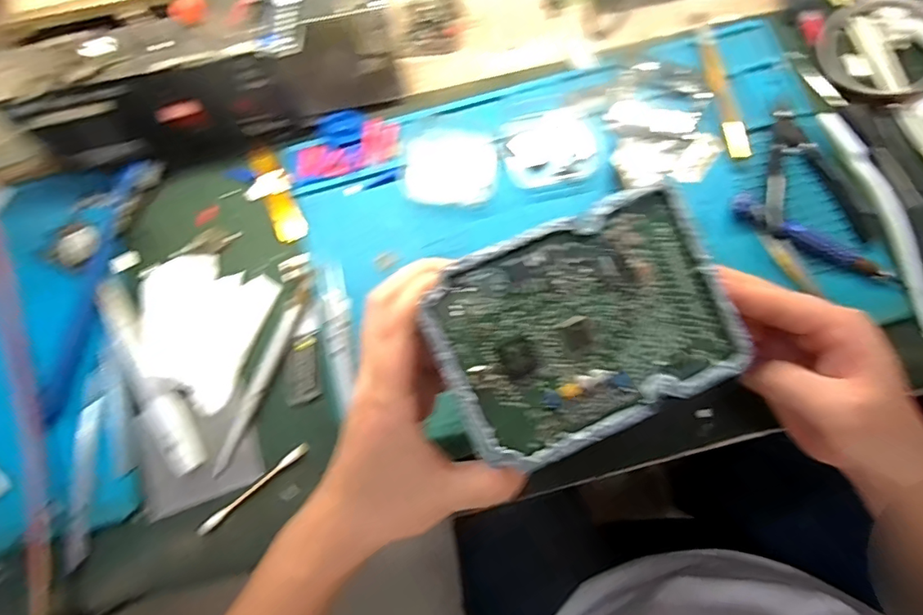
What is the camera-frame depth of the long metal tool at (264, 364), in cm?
33.8
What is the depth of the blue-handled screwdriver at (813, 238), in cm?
35.1
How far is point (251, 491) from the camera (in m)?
0.32
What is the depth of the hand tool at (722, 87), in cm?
38.6
